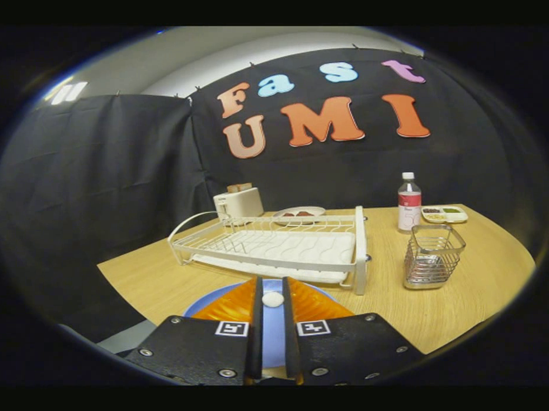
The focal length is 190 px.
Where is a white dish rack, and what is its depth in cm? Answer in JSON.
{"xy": [271, 248], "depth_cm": 46.8}
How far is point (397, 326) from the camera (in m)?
0.16
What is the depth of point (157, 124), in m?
0.89
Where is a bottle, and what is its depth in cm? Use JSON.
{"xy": [409, 203], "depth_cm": 36.5}
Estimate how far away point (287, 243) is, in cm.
47.6
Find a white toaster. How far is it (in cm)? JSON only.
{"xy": [239, 202], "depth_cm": 69.6}
